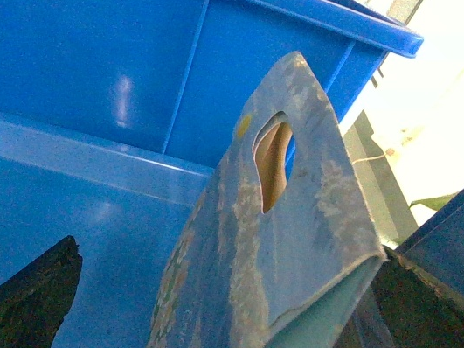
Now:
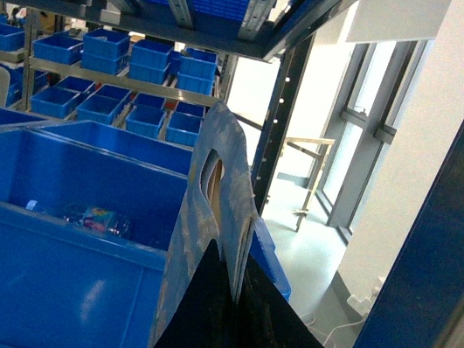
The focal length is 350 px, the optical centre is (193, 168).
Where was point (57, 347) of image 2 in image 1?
[97, 123]
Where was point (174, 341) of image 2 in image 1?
on the gripper
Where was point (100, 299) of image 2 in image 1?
[150, 53]
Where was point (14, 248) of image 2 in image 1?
out of view
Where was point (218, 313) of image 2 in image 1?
on the gripper
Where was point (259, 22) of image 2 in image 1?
out of view
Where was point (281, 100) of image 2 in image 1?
out of view
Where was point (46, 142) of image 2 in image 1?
out of view
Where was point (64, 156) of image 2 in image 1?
out of view
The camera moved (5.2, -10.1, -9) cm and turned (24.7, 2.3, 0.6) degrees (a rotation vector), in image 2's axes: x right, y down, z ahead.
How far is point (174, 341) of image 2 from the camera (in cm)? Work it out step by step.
Match in image 1: it moves with the camera, so can't triangulate
Depth by eye ≈ 6.2 cm
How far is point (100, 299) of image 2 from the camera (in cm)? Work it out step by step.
Match in image 1: (150, 53)
Lens distortion: small
Corrected for the turn = (150, 53) rotated by (-24.7, -2.3, -0.6) degrees = (137, 208)
Disparity in y = 208 - 299 = -91 px
Pixels from centre = 208 - 168 = 40 px
Depth = (focal length · move down - pixels from centre · move ahead) / disparity = (350 · (-10.1) - 40 · (-9)) / (-91) = (-3535 - (-360)) / (-91) = -3175 / (-91) = 34.9 cm
